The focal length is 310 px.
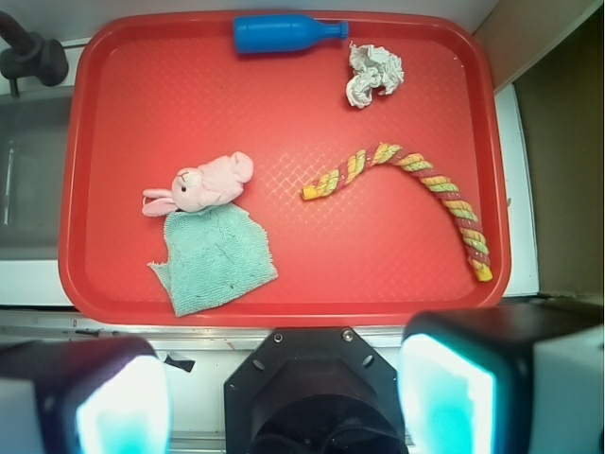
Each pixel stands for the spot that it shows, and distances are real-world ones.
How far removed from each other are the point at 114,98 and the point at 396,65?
0.902ft

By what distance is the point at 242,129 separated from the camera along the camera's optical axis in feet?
0.972

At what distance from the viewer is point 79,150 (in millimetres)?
285

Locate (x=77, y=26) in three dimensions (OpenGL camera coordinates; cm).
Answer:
(-22.2, 21.8, -30.2)

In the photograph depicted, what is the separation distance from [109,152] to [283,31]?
0.664 feet

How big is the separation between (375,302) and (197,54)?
296 millimetres

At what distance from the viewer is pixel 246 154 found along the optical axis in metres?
0.293

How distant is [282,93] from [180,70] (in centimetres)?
10.4

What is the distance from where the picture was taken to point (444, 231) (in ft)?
0.942

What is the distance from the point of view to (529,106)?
0.297 m

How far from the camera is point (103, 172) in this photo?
0.953ft

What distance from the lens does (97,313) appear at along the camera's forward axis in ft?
0.882

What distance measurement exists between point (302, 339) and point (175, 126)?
22.8 cm

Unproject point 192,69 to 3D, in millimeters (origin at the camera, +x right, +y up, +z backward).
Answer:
(-94, 161, -302)

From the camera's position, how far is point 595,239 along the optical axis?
0.767ft

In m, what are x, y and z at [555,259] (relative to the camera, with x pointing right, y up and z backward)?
(0.255, -0.027, -0.276)

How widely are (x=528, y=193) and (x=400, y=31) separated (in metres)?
0.212

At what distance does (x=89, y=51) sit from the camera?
0.969 feet
